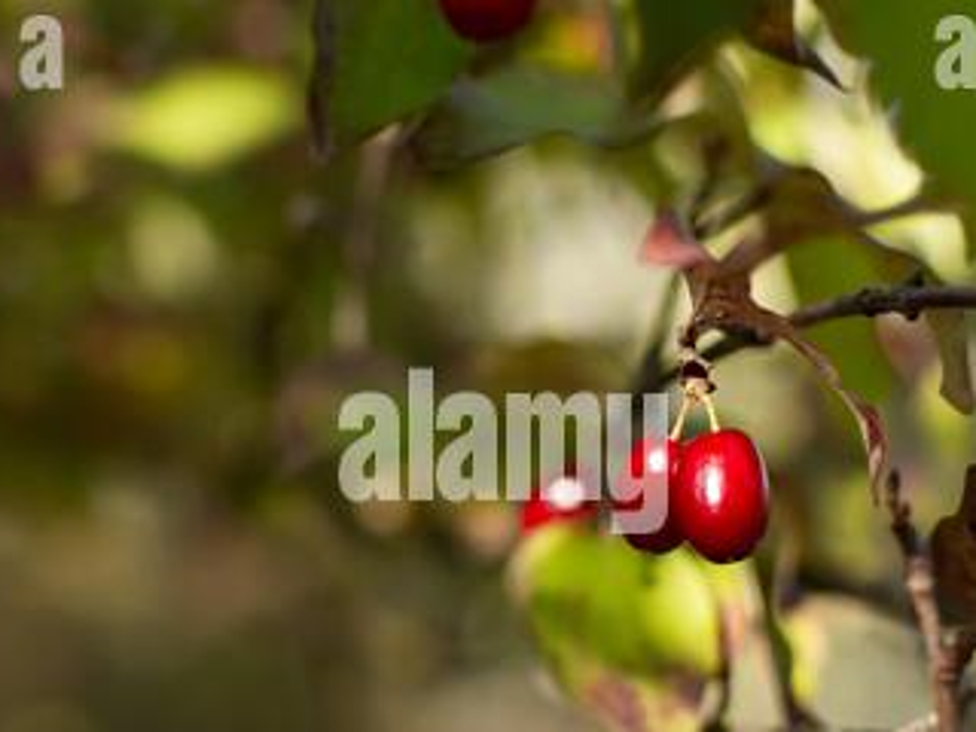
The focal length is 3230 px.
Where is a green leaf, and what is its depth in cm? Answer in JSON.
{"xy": [623, 632], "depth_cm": 48.6}
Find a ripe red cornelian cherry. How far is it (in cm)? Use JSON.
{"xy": [721, 495], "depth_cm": 39.6}
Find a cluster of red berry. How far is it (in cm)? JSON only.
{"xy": [687, 489], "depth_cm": 40.2}
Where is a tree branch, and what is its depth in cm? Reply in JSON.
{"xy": [940, 681], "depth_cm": 43.2}
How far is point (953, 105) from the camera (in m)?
0.277
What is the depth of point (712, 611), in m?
0.485
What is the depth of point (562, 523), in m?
0.501
